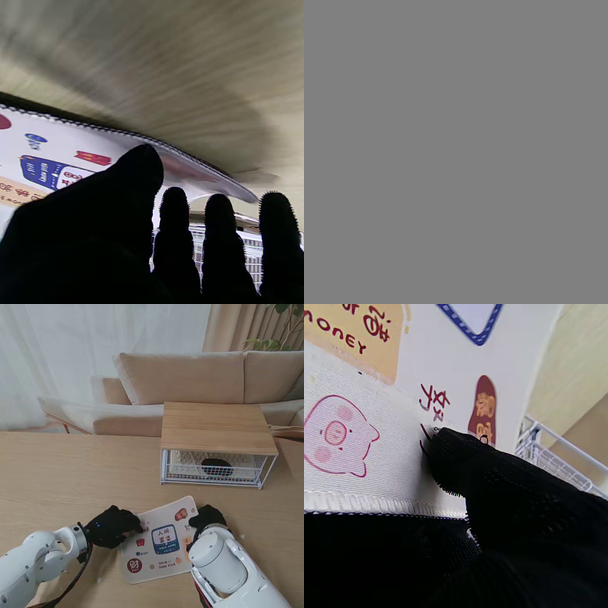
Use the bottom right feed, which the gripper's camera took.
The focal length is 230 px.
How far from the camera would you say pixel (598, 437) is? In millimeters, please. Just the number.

493

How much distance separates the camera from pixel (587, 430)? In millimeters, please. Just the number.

502

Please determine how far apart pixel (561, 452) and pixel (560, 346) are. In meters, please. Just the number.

0.296

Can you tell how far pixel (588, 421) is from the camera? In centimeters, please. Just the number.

50.5

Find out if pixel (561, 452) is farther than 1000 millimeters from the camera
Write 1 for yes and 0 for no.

0

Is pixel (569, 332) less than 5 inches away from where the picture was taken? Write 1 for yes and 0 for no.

0

